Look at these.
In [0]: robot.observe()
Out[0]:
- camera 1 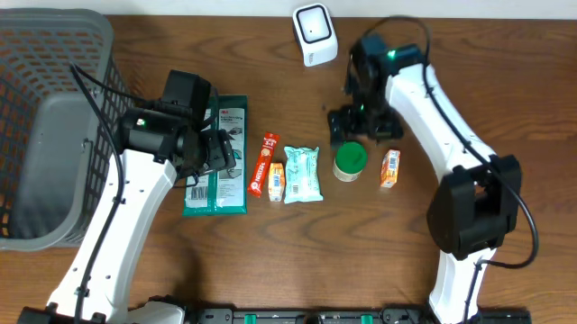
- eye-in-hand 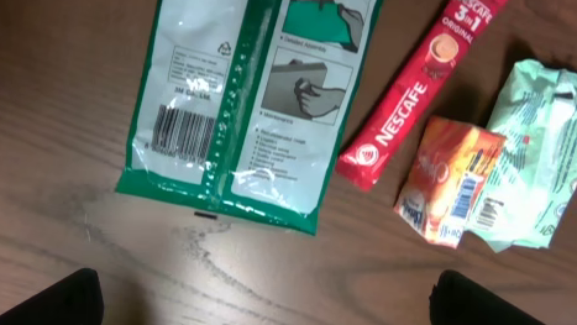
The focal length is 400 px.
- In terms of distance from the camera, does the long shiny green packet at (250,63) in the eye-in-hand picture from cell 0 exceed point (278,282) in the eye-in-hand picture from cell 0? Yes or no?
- no
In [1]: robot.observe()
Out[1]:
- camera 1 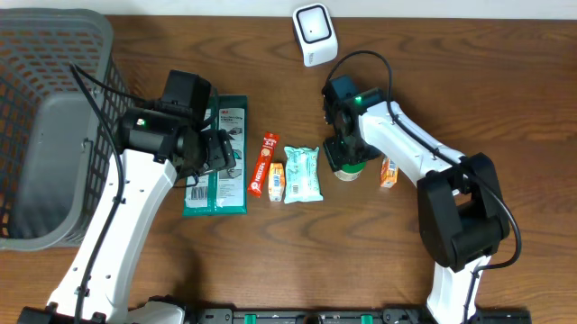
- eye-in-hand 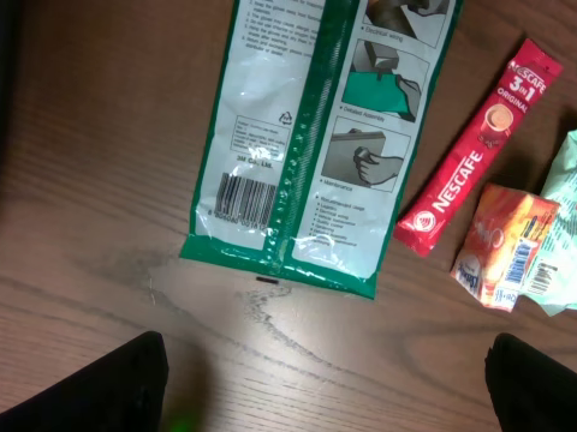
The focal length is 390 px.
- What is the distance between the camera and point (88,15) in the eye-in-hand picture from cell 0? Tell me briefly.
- About 23.9 cm.
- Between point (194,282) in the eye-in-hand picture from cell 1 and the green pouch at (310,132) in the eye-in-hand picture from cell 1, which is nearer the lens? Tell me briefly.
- The green pouch at (310,132) in the eye-in-hand picture from cell 1 is nearer the lens.
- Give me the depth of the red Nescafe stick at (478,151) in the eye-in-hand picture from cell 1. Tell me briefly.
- 25.1 cm.
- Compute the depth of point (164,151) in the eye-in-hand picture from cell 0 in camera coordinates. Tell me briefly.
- Approximately 25.4 cm.
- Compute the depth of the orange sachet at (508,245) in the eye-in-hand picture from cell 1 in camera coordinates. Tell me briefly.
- Roughly 22.3 cm from the viewpoint.
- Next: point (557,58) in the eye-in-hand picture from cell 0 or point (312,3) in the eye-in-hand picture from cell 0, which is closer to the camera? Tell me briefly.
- I'd say point (312,3) in the eye-in-hand picture from cell 0.
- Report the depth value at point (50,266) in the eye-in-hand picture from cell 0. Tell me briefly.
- The depth is 28.0 cm.
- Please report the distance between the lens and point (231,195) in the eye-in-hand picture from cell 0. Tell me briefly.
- About 26.6 cm from the camera.
